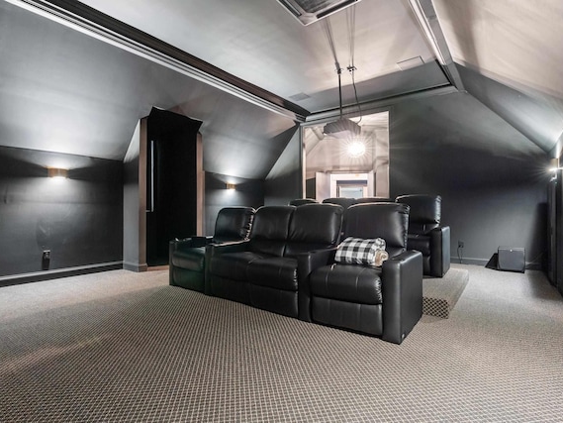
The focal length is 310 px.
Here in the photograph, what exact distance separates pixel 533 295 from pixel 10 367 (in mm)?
5026

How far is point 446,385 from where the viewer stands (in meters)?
1.81

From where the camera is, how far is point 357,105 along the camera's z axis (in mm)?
6627

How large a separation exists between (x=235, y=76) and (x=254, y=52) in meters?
1.02

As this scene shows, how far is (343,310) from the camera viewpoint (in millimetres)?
2609

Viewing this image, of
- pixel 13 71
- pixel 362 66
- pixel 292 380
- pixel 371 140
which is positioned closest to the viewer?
pixel 292 380

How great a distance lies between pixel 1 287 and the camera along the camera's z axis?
414cm

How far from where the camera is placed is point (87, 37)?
362cm

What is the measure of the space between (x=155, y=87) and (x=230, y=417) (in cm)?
465

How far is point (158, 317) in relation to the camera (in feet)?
9.85

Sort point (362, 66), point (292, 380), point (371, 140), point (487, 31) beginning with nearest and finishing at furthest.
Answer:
point (292, 380) < point (487, 31) < point (362, 66) < point (371, 140)

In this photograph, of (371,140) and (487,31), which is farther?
(371,140)

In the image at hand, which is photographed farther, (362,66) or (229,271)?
(362,66)

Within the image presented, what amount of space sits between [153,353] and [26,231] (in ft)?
11.9

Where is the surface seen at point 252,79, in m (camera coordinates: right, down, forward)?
(-0.50, -2.29, 5.41)

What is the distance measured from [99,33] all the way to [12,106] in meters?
1.53

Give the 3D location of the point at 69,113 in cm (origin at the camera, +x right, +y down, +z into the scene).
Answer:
(-301, -139, 437)

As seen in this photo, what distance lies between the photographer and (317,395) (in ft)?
5.62

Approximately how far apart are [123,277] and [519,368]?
486 cm

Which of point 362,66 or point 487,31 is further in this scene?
point 362,66

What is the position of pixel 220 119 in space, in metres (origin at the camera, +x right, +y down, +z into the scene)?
(-1.21, -1.81, 6.11)

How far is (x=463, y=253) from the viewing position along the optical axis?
5633mm

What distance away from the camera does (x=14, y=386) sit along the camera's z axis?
1.79 meters
